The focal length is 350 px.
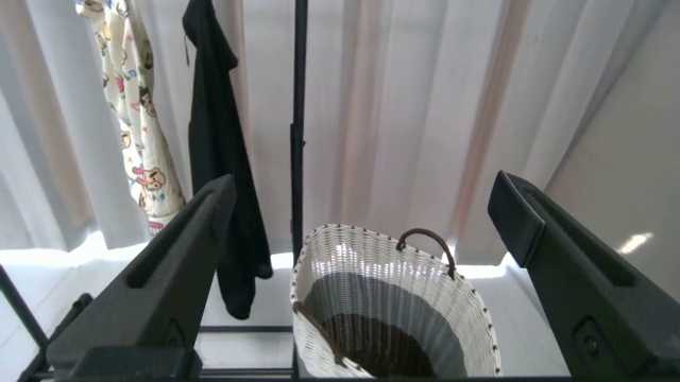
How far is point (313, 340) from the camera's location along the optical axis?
2.071ft

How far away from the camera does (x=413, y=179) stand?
3.784 feet

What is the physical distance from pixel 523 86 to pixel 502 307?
2.477 feet

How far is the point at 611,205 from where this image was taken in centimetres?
102.7

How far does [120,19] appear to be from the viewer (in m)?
0.547

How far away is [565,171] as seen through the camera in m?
1.168

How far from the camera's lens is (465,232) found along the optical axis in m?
1.268

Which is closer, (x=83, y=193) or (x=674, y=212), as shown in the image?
(x=674, y=212)

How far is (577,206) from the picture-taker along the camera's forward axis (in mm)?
1132

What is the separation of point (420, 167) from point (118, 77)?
0.853 m

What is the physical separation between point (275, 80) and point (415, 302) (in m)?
0.730

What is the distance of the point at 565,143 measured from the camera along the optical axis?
1.089m

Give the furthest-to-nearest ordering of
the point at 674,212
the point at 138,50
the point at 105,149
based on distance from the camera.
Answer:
the point at 105,149, the point at 674,212, the point at 138,50

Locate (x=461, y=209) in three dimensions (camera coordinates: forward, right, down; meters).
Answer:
(1.211, 0.440, 0.066)

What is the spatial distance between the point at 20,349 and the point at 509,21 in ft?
5.435

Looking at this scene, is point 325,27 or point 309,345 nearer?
point 309,345

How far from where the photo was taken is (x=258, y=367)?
1.024 metres

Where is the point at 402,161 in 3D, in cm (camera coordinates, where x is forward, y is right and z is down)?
(112.0, 21.1, -9.5)

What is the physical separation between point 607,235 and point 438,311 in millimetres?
637

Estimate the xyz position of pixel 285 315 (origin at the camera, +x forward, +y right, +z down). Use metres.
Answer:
(1.178, -0.178, 0.430)

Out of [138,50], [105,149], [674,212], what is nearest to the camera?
[138,50]

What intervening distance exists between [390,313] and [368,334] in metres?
0.103
